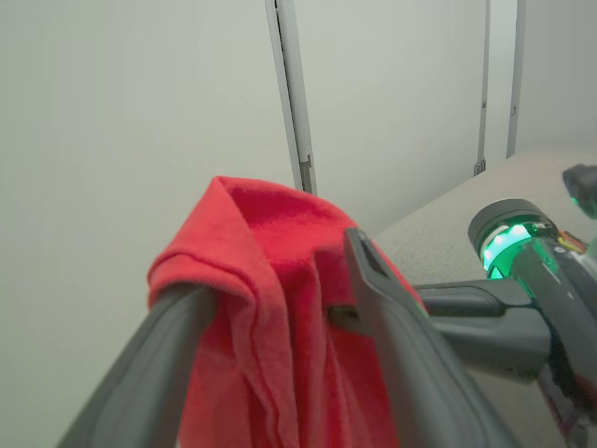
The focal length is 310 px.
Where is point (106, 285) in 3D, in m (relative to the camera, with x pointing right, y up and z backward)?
(-0.360, -0.115, -0.563)

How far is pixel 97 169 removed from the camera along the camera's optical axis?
50.8 cm

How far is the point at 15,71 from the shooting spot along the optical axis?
41.0 centimetres

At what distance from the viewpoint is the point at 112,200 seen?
534 mm

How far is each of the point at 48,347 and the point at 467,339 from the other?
67.6 cm

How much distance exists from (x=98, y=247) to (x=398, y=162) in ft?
3.053

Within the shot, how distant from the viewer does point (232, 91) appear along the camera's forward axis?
62.9cm

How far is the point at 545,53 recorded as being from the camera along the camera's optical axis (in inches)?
42.63

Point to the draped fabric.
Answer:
[258,274]

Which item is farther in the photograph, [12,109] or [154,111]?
[154,111]

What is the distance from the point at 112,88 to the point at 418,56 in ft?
3.081

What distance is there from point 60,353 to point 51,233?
9.00 inches

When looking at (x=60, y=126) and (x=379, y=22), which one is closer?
(x=60, y=126)

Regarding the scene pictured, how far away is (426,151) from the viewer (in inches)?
46.30

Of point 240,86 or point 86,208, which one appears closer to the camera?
point 86,208

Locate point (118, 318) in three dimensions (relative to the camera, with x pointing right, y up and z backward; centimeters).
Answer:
(-35.5, -18.8, -59.4)

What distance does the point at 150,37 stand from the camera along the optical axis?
50.8cm

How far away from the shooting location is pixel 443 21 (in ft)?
3.408
